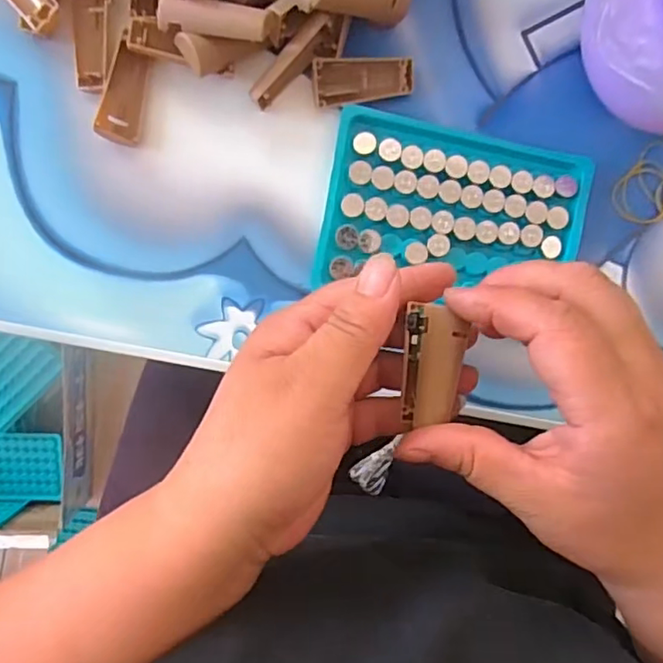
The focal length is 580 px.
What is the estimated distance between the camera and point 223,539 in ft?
0.62

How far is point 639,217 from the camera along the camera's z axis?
12.74 inches

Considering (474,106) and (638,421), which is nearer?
(638,421)

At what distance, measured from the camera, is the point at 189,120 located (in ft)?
0.96

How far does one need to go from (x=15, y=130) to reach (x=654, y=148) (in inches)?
12.77

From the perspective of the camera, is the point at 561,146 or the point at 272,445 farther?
the point at 561,146

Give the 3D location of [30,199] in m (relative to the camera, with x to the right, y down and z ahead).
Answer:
(-0.147, -0.064, 0.284)

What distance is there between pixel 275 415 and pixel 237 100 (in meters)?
0.18

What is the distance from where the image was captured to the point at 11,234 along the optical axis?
0.28m

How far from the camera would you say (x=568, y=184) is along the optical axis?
309mm

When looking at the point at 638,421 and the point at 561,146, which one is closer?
the point at 638,421

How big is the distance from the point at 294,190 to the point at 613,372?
0.17m

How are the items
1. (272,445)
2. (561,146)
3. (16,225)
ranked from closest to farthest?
1. (272,445)
2. (16,225)
3. (561,146)

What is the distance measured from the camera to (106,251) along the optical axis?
291 millimetres

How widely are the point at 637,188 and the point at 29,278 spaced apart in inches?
12.49

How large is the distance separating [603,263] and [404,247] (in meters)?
0.11

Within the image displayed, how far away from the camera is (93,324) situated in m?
0.29

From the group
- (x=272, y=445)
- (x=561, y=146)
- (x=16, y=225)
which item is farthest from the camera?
(x=561, y=146)

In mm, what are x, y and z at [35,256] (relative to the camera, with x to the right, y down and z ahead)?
(-147, -37, 287)

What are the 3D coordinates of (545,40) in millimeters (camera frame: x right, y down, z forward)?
(108, -148, 314)

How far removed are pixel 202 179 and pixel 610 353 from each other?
0.20 m

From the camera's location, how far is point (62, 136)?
0.942 ft

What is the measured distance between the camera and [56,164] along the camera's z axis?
11.29 inches
